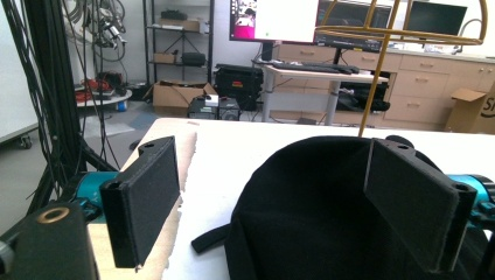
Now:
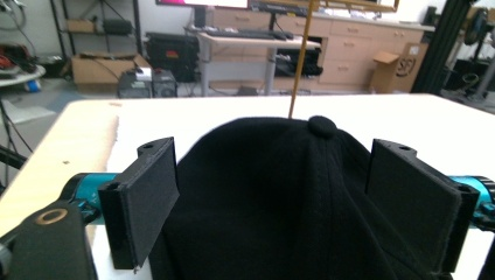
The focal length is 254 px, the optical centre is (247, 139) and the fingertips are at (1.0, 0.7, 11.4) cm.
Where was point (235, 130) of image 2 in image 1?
[311, 145]
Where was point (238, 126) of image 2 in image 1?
[314, 142]
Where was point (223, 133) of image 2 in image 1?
[299, 148]
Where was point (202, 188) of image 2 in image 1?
[276, 196]
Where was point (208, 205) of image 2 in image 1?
[281, 211]
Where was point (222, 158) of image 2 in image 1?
[295, 171]
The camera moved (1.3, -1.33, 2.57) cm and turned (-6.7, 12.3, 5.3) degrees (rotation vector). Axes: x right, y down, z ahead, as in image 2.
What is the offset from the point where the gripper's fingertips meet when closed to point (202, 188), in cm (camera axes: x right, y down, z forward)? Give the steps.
In image 1: (276, 196)
Lens distortion: small
Without the rotation = (276, 196) rotated by (6.7, -12.3, -5.3) degrees = (225, 165)
Disparity in x = 225 - 202 = 23 px
Pixels from centre = 225 - 247 = -22 px
Depth = (focal length * move right - pixels from centre * move ahead) / disparity = (254 * 1.3 - (-22) * 2.57) / 23 = (330.2 - (-56.54)) / 23 = 386.74 / 23 = 16.8 cm
Right of the camera = (x - centre x) * depth / focal length = (202 - 247) * 16.8 / 254 = -3.0 cm
Down from the camera = (y - centre y) * depth / focal length = (188 - 139) * 16.8 / 254 = 3.2 cm
Offset = (right, down, depth) - fingertips = (-3.0, 3.2, 16.8) - (1.0, 0.7, 11.4) = (-4.0, 2.5, 5.4) cm
Between the fingers? no
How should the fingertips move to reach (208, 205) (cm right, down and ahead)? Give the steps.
In image 1: (281, 211)
Lens distortion: small
Without the rotation = (281, 211) rotated by (6.7, -12.3, -5.3) degrees = (231, 178)
Disparity in y = 178 - 205 = -27 px
Pixels from centre = 178 - 139 = 39 px
Depth = (focal length * move down - pixels from centre * move ahead) / disparity = (254 * (-1.33) - 39 * 2.57) / (-27) = (-337.82 - 100.23) / (-27) = -438.05 / (-27) = 16.2 cm
Right of the camera = (x - centre x) * depth / focal length = (208 - 247) * 16.2 / 254 = -2.5 cm
Down from the camera = (y - centre y) * depth / focal length = (205 - 139) * 16.2 / 254 = 4.2 cm
Offset = (right, down, depth) - fingertips = (-2.5, 4.2, 16.2) - (1.0, 0.7, 11.4) = (-3.5, 3.5, 4.8) cm
Between the fingers? no
